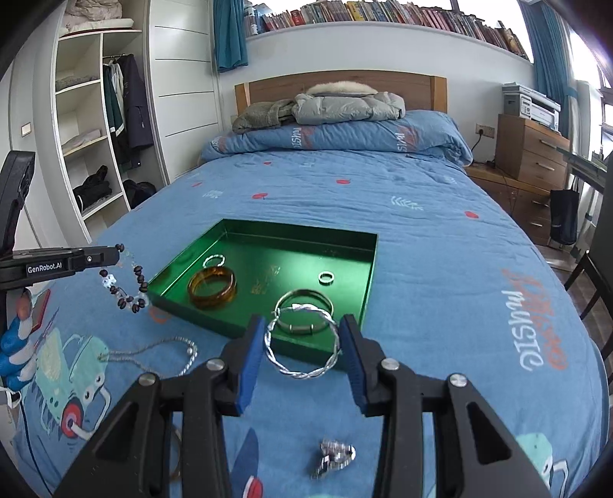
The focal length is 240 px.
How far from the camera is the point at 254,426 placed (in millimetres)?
169

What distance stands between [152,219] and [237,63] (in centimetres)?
152.9

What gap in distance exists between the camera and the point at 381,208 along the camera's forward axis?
520 mm

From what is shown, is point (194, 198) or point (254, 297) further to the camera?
point (194, 198)

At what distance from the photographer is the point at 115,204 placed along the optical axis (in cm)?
112.1

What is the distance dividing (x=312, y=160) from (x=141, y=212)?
71.9cm

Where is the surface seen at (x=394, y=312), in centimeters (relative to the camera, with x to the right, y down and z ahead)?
(11.2, 6.7, 27.0)

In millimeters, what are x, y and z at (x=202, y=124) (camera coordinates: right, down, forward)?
(-791, -1050, 1510)

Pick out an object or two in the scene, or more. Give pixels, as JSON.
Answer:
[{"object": "silver chain necklace", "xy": [153, 351]}, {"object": "crumpled silver link bracelet", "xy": [335, 456]}, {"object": "green tray", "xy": [368, 276]}, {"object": "amber bangle", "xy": [212, 287]}, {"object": "small twisted ring", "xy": [213, 261]}, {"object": "beaded bracelet", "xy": [128, 293]}]

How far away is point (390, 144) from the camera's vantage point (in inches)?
40.36

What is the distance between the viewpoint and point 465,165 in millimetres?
985

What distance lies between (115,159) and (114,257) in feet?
4.320

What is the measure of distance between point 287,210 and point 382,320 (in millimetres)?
357

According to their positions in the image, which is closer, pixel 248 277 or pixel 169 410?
pixel 169 410

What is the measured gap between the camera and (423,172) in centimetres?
77.3

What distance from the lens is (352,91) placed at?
1068 mm

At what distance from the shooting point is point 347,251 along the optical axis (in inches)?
14.84

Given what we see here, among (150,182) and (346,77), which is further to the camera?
(150,182)
